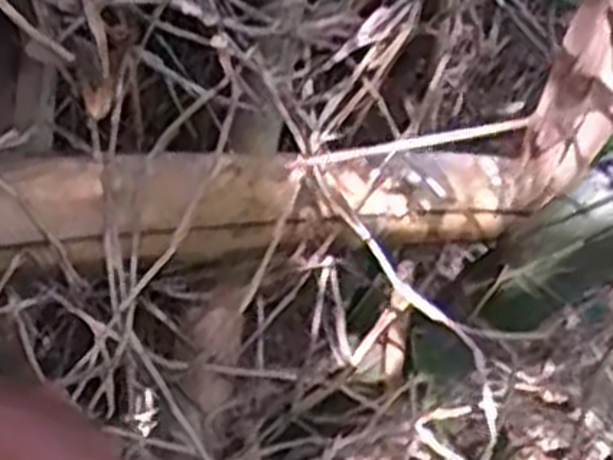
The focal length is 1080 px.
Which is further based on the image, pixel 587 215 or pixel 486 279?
pixel 486 279

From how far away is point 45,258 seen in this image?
0.66m

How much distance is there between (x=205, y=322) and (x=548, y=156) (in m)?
0.33

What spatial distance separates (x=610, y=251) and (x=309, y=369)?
10.78 inches

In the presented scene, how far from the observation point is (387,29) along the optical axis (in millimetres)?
710

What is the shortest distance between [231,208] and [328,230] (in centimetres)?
9.0

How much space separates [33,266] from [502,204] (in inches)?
18.38

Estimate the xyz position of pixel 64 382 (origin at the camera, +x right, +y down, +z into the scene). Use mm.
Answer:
(-152, 97, 673)

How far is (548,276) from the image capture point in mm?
959

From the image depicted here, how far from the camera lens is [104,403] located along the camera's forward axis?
709 millimetres

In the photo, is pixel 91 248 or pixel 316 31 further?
pixel 316 31

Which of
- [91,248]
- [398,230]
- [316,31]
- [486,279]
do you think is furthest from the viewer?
[486,279]

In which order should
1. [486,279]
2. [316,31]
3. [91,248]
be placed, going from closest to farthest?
[91,248] → [316,31] → [486,279]

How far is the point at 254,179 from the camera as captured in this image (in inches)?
30.57

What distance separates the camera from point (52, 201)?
0.65 metres

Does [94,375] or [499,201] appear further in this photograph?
[499,201]

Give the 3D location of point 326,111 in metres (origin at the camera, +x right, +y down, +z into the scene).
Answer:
(0.013, -0.078, 0.717)

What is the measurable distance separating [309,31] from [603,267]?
1.178ft

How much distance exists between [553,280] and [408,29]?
1.096ft

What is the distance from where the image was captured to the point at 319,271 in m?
0.83

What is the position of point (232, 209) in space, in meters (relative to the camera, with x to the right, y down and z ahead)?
(-0.051, -0.014, 0.755)

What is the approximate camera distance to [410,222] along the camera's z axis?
909mm

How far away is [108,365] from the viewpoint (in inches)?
27.32
